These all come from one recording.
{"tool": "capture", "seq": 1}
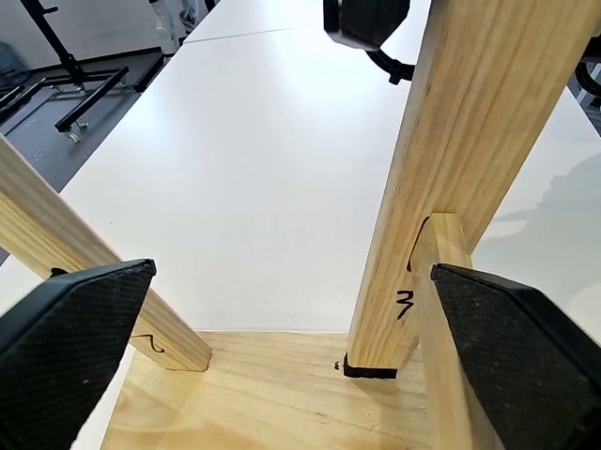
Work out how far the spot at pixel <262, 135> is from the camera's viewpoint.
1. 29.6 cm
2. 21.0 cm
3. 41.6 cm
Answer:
3
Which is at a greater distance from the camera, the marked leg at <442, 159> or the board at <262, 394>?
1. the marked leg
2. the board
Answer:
2
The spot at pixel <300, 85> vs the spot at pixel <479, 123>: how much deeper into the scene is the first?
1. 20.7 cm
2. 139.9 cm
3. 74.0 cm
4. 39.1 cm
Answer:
4
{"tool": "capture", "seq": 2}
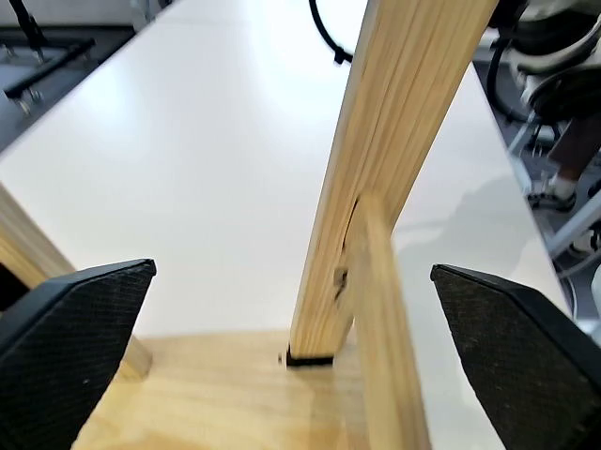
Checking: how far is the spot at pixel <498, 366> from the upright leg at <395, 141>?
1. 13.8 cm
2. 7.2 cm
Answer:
2
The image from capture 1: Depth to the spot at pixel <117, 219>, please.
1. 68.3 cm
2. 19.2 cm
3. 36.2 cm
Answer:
3
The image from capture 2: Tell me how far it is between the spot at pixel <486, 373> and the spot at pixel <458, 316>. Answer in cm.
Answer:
1.7 cm
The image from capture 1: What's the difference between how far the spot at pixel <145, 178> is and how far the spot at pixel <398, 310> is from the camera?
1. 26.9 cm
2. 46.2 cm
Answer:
1
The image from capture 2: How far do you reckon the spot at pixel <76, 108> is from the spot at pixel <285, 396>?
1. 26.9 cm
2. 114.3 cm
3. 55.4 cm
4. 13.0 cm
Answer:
3
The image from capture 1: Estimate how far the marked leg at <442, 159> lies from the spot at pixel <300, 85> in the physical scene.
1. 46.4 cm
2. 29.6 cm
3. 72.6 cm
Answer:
1
